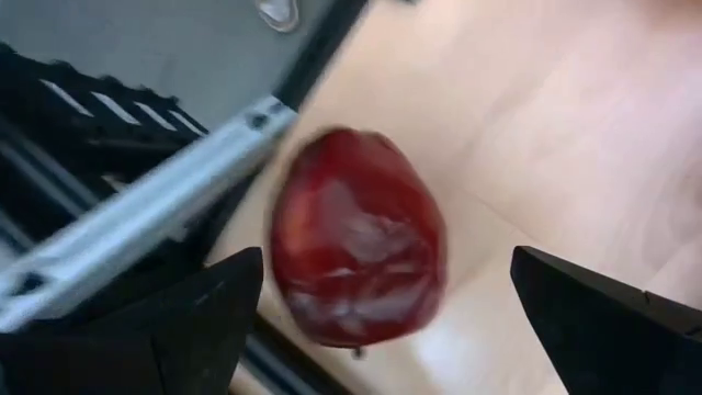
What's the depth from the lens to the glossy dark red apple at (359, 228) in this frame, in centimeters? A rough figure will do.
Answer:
12 centimeters
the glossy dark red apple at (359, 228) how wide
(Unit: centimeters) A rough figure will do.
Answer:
6 centimeters
